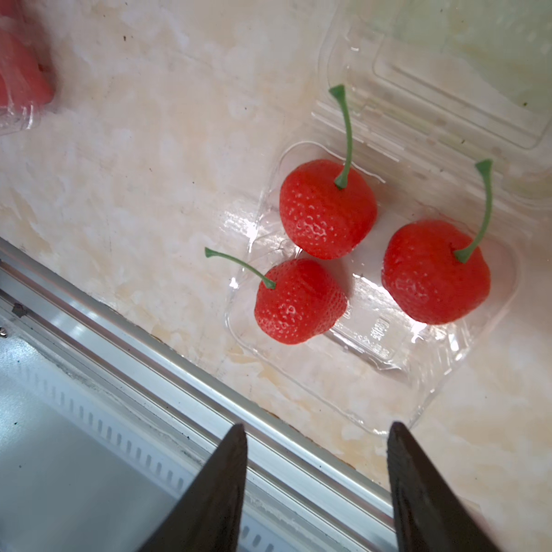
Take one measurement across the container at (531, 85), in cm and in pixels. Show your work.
Real span ≈ 11.1 cm
Edge pixels: (320, 55), (545, 215)
Apparent span = √((545 - 320)² + (215 - 55)²) = 276 px
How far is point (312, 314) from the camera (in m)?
0.135
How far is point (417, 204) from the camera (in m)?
0.136
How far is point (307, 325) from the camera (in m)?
0.136
